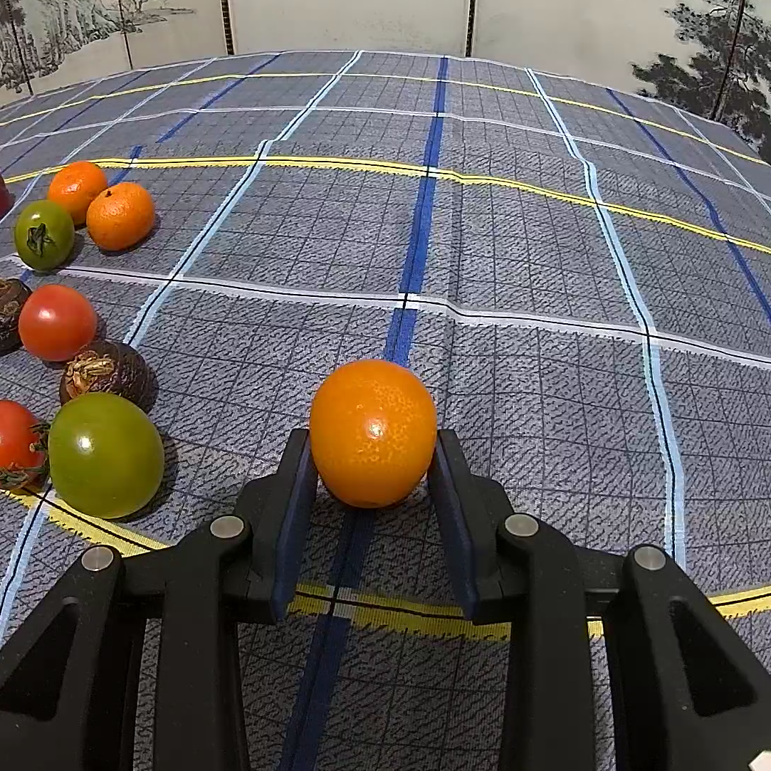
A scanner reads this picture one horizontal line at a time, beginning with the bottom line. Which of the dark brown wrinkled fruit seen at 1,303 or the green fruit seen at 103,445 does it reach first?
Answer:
the green fruit
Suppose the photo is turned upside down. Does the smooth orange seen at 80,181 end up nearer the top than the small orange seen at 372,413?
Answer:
no
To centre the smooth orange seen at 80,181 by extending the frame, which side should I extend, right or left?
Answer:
left
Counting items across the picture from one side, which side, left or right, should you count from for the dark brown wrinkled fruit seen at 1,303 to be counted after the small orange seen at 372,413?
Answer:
right
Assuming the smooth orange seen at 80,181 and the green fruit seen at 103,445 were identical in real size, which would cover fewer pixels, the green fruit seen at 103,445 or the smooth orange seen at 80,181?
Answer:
the smooth orange
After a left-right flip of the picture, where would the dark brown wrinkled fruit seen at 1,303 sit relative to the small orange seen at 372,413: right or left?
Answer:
right
